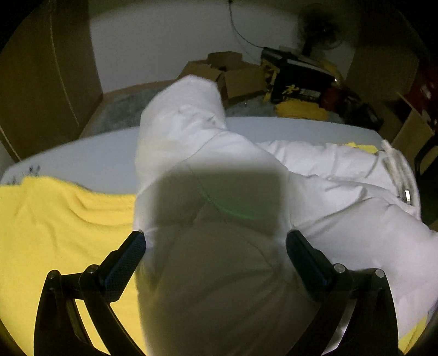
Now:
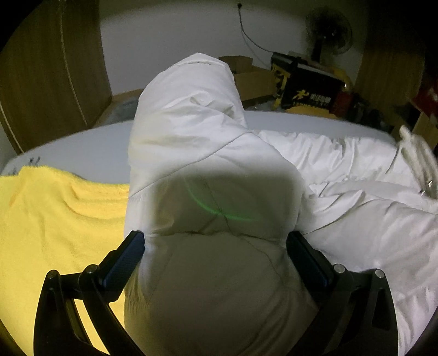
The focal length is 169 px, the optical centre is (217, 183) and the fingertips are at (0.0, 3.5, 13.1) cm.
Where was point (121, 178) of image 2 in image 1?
[122, 189]
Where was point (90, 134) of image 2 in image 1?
[89, 142]
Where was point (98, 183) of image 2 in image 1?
[103, 193]
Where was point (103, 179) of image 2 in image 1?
[107, 190]
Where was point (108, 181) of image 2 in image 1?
[112, 192]
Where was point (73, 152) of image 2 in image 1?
[73, 163]
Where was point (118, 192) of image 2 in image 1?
[123, 202]
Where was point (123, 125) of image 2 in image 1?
[123, 133]
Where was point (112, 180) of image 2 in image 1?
[116, 191]
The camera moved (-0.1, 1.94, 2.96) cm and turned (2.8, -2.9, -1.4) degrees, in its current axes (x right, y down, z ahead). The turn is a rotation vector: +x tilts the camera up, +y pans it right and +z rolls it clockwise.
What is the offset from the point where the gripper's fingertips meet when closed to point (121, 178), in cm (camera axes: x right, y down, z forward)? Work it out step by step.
In image 1: (122, 189)
Lens distortion: significant, but it mostly cancels in the depth
Corrected for the turn = (122, 189) rotated by (-2.8, 2.9, 1.4) degrees = (133, 195)
Shift in y = 195 − 178 = 17 px
Pixels from centre = 195 − 183 = 12 px
Depth = (focal length × move down − pixels from centre × move ahead) / shift = (169 × 1.94 − 12 × 2.96) / 17 = (327.86 − 35.52) / 17 = 292.34 / 17 = 17.2 cm
Right of the camera ≈ -11.0 cm
Down from the camera ≈ -0.6 cm
From the fingertips = (right, down, depth) − fingertips = (-11.0, -0.6, 17.2) − (0.0, 3.5, 13.1) = (-11.0, -4.1, 4.1) cm
Between the fingers? no
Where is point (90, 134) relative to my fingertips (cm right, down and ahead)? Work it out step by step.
In image 1: (89, 142)
Lens distortion: too large to triangulate
Depth by eye ≈ 22.4 cm
Right of the camera ≈ -22.1 cm
Down from the camera ≈ -8.7 cm
From the fingertips = (right, down, depth) − fingertips = (-22.1, -8.7, 22.4) − (0.0, 3.5, 13.1) = (-22.1, -12.2, 9.3) cm
Between the fingers? no
